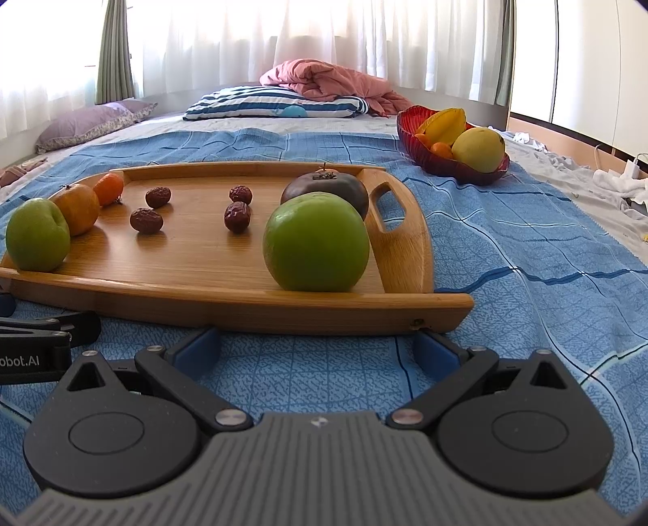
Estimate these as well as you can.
1. Camera distance of the spot at <451, 172>, in inches?
~16.6 in
2. For this image, is the camera closer to the spot at <277, 23> or not, when compared with the spot at <361, 349>? (yes/no)
no
3. Is the camera more than 30 in away from the spot at <519, 54>? (yes/no)
yes
4. Distance between the spot at <500, 36> and the spot at <277, 23> please
Measure in inches.
~52.2 in
5. Tell me the distance from the camera to the spot at <500, 36>. Measure in inches.
~47.6 in
6. I want to know how far the spot at <74, 223> is from the camera. Measure in inches.
~8.1 in
7. The spot at <389, 107> — depth, in inches?
~52.1 in
